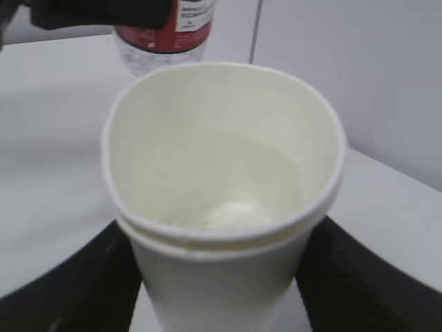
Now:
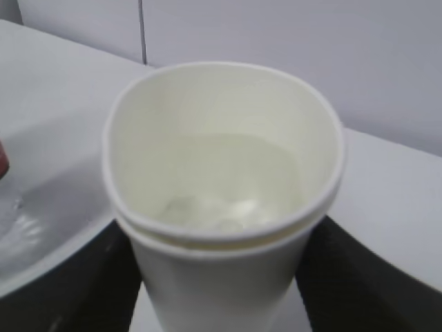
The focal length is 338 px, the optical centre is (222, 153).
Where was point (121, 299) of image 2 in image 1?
on the gripper
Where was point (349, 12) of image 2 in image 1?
out of view
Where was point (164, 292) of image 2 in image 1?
on the gripper
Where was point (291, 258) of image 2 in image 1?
on the gripper
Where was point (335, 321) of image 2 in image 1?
on the gripper
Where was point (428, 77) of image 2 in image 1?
out of view
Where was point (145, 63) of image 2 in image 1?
hidden
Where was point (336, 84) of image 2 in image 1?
out of view
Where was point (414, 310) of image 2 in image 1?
on the gripper
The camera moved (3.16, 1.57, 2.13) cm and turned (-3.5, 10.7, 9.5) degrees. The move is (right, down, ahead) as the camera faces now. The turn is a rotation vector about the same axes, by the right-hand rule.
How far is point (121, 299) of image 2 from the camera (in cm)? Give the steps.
Same point in image 1: it moves with the camera, so can't triangulate
Depth ≈ 9.2 cm
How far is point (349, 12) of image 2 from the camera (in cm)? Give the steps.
Same point in image 1: out of view, so can't triangulate
Depth ≈ 31.4 cm
